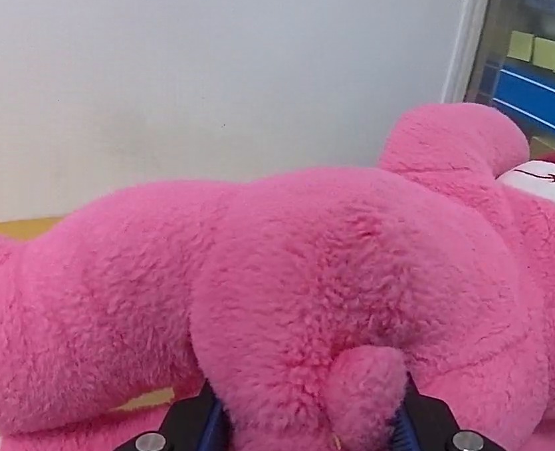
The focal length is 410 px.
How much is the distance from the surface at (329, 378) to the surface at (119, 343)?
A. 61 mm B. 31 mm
A
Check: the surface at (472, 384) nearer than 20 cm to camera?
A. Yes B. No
A
